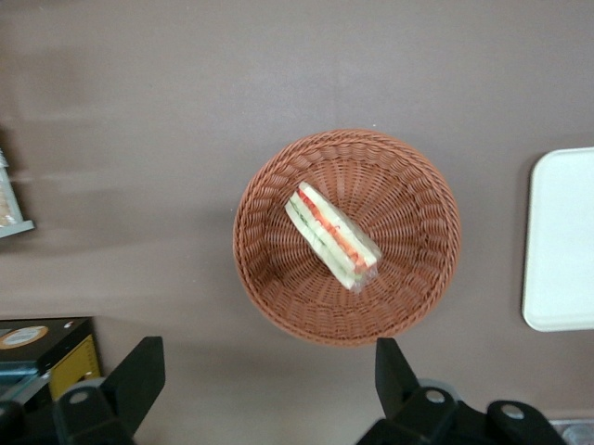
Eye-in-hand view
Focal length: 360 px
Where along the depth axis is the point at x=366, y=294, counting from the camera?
52.4 cm
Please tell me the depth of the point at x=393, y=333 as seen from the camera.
49.1 cm
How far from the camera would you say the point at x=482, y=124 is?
47.8 cm
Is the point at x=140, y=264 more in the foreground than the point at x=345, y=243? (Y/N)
N
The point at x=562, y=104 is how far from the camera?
47.0 cm
